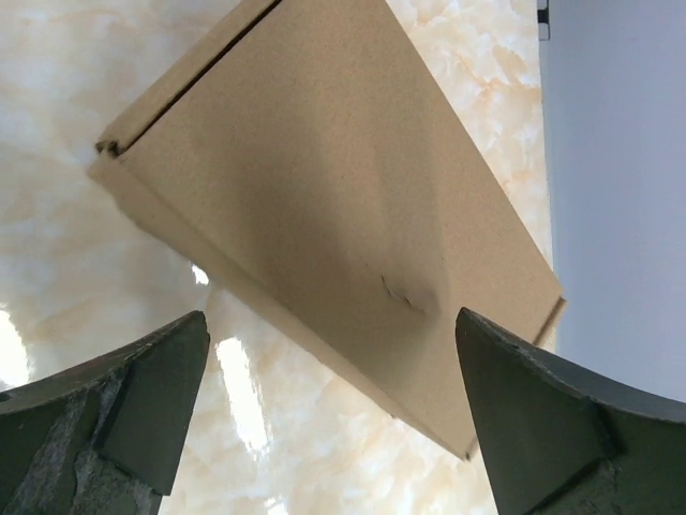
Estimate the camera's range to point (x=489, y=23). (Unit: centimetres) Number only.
21.6

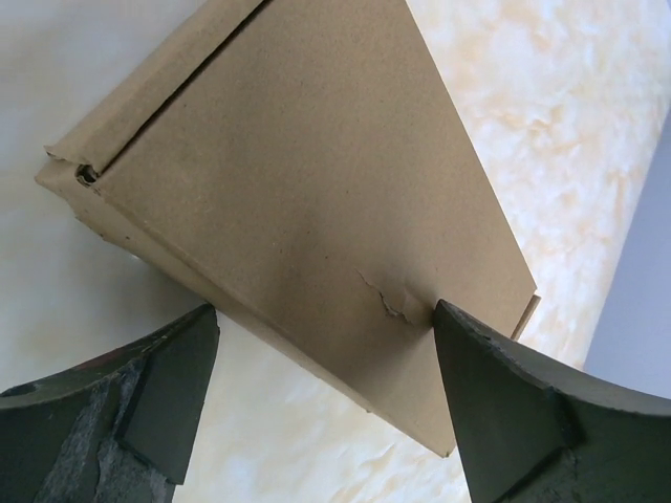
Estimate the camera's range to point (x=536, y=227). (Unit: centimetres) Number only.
29.4

